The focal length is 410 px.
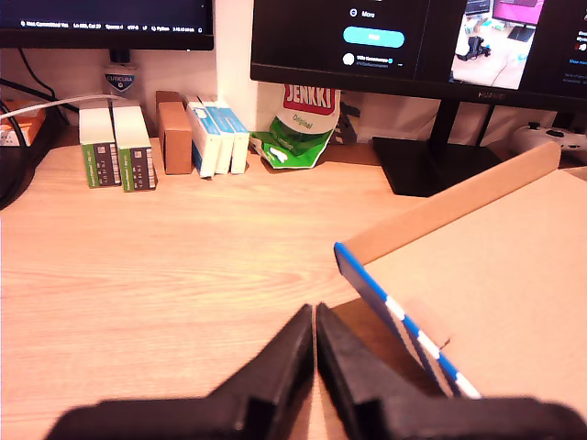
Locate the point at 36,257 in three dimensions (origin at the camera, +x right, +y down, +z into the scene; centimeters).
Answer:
(-21.5, 2.3, 33.5)

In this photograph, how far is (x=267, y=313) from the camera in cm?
31.1

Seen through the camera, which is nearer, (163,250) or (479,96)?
(163,250)

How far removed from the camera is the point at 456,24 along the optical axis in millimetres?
444

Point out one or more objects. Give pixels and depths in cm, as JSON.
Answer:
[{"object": "green bag", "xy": [293, 137], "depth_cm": 55.3}]

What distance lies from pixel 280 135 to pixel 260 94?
0.204 feet

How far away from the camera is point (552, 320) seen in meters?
0.219

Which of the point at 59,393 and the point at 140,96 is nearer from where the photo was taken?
the point at 59,393

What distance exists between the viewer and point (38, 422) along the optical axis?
0.223 metres

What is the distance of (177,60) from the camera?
1.792ft

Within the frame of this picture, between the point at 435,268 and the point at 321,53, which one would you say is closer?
the point at 435,268

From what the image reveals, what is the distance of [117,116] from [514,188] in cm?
42.1

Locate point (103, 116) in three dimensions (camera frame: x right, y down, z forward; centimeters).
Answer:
(-22.8, -12.7, 47.3)

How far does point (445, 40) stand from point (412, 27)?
1.56 inches

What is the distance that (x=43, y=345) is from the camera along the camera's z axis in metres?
0.266

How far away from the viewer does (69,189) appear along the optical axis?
1.409 ft

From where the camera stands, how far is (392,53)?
0.456m

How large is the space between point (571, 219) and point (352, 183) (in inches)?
10.71
